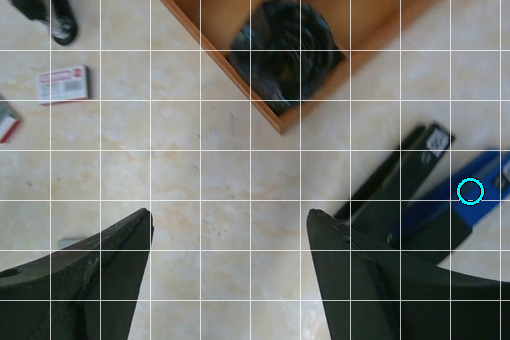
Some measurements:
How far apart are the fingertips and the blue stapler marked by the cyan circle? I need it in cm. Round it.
Looks like 21 centimeters.
